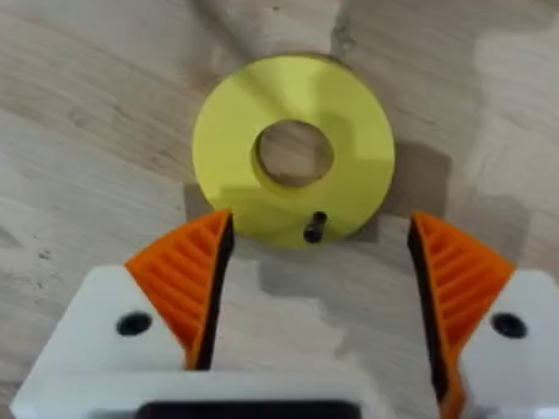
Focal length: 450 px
Relative to the camera, is the tiny dark screw at (313, 229) nearer than point (102, 172)? Answer in JSON.
=> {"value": true}
For this image, determine the depth of point (124, 406). [centimetres] Answer in JSON.
=> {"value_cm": 12.1}
What's the distance from my viewpoint to point (510, 353)? [centimetres] Answer in JSON.
=> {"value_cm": 9.0}
Please identify which of point (350, 273) and point (199, 306) is nearest the camera. Answer in JSON.
=> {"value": "point (199, 306)"}
From point (182, 175), how far is the tiny dark screw at (313, 229)? [centimetres] Answer in JSON.
=> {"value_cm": 7.2}
Let me check the distance from point (199, 306) to point (102, 172). [centimetres] Answer in JSON.
=> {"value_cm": 10.0}
